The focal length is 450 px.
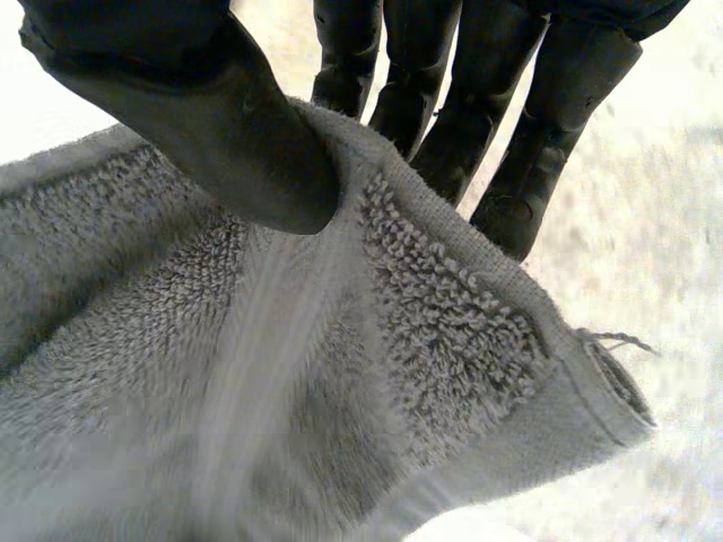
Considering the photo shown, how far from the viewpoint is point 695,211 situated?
0.527 m

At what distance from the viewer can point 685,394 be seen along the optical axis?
522 millimetres

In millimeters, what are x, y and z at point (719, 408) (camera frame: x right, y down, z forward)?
(416, 162, 507)

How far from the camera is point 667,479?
0.524 meters

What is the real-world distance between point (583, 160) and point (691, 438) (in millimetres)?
361

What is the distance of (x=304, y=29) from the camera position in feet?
2.687

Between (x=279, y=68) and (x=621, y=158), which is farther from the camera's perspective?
(x=279, y=68)

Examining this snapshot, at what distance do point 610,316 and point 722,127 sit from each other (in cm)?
25.4

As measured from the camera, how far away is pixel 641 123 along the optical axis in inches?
21.80

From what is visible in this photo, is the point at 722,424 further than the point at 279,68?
No

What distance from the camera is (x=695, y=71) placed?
525mm

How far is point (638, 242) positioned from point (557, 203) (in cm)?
10.8

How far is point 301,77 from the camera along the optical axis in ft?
2.662

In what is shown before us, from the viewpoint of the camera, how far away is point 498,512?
603mm

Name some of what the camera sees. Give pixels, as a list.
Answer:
- towel (339, 372)

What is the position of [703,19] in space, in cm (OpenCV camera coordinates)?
(40.7, -29.2, 52.0)
